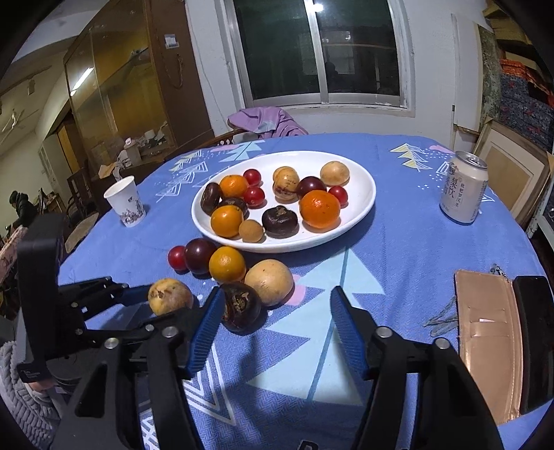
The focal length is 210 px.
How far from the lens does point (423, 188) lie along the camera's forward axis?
293 mm

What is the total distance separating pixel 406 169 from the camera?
1.123 feet

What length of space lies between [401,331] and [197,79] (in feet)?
5.308

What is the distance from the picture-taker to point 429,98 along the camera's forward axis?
0.839 meters

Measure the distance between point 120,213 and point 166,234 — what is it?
0.431 feet

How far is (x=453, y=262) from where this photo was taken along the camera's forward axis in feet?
0.584

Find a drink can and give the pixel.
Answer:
[463,187]

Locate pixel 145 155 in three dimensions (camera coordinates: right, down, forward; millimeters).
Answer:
(-876, -533, 1139)

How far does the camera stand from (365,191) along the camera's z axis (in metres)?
0.266

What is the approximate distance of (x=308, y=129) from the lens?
1248 millimetres

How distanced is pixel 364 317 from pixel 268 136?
1.095 m

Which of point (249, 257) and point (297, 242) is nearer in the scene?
point (297, 242)

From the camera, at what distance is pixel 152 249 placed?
0.282 metres

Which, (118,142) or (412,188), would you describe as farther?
(118,142)

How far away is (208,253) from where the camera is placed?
213 mm

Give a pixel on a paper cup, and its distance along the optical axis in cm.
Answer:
(125, 201), 31.6 cm

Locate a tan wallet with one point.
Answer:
(485, 343)

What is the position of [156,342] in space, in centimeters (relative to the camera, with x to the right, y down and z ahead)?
(-4.6, 4.0, 6.4)

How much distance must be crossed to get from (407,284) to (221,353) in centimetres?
18.3

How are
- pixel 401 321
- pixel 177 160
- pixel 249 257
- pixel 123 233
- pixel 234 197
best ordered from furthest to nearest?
pixel 177 160 > pixel 123 233 > pixel 234 197 > pixel 249 257 > pixel 401 321
